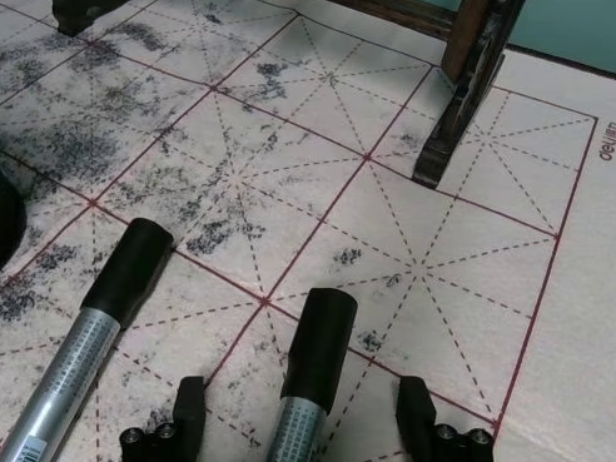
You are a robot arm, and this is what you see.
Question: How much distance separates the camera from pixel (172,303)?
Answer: 8.1 inches

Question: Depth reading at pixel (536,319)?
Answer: 8.3 inches

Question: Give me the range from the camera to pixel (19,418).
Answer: 6.4 inches

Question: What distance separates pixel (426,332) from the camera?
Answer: 8.1 inches

